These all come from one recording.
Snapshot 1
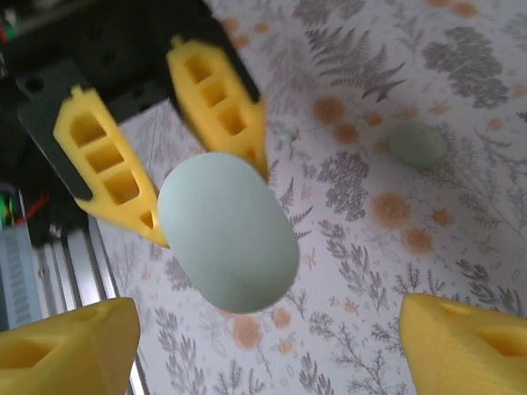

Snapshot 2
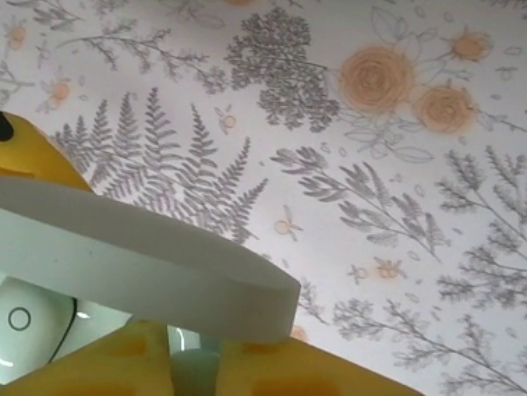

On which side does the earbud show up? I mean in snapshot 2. Left.
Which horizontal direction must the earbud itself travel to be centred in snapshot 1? Left.
